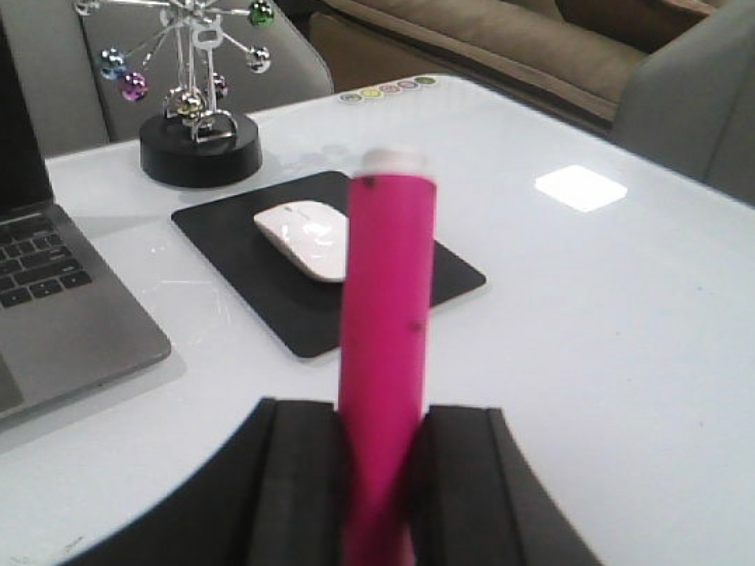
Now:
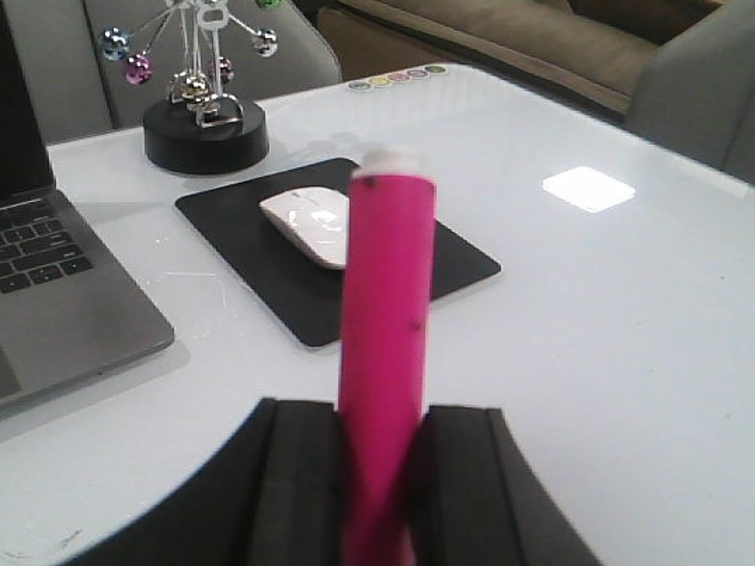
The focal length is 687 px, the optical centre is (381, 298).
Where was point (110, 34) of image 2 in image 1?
[107, 54]
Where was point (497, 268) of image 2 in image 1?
[483, 280]
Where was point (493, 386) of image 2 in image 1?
[482, 393]
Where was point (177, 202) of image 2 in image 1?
[173, 216]
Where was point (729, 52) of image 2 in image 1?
[712, 62]
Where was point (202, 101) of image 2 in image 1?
[197, 117]
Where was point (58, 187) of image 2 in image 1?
[56, 201]
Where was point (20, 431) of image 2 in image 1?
[23, 442]
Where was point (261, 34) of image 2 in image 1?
[254, 51]
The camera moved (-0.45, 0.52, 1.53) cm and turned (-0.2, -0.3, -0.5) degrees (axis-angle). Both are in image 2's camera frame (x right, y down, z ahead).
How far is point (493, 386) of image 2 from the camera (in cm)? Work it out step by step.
In image 1: (482, 393)
Lens distortion: small
With the camera's turn undone = (482, 393) rotated by (0.2, 0.3, 0.5) degrees = (485, 392)
Shift in x = 485 − 493 = -8 px, too small to triangulate
Estimated depth ≈ 39.5 cm
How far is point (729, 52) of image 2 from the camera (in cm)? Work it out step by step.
In image 1: (712, 62)
Lens distortion: small
With the camera's turn undone = (712, 62) rotated by (0.2, 0.3, 0.5) degrees = (719, 62)
Shift in x = 719 − 729 = -10 px
Pixels from centre = 719 − 381 = 338 px
Depth = (focal length × move right − pixels from centre × move ahead) ÷ shift = (687 × (-0.45) − 338 × 1.53) ÷ (-10) = (-309.15 − 517.14) ÷ (-10) = -826.29 ÷ (-10) = 82.6 cm
